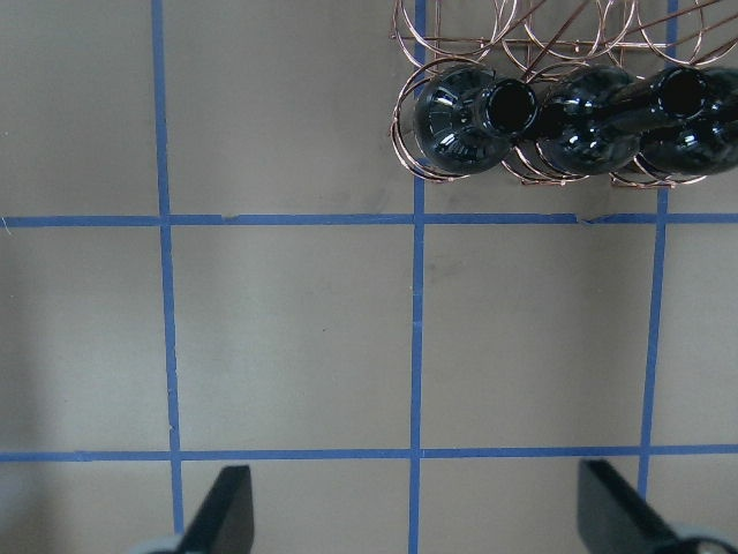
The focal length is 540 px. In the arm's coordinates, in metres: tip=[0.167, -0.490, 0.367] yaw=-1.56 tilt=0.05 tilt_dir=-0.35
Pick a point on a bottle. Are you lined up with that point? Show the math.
Bottle: pixel (452, 129)
Going straight down, the gripper lands at: (378, 310)
Gap right in the picture ≈ 0.045 m
Gap up in the picture ≈ 0.137 m
Picture right, in the arm's axes = (cos(yaw), sin(yaw)) = (cos(-1.56), sin(-1.56)) = (0.011, -1.000)
Picture up, in the arm's axes = (-sin(yaw), cos(yaw)) = (1.000, 0.011)
Move = gap right × picture right + gap up × picture up = 0.045 × (0.011, -1.000) + 0.137 × (1.000, 0.011) = (0.137, -0.043) m
Goal = tip + move = (0.167, -0.490) + (0.137, -0.043) = (0.304, -0.533) m
Distance to move = √(0.137² + (-0.043)²) = 0.144 m
Lined up (within 0.02 m)? 0.144 ≥ 0.02, so no
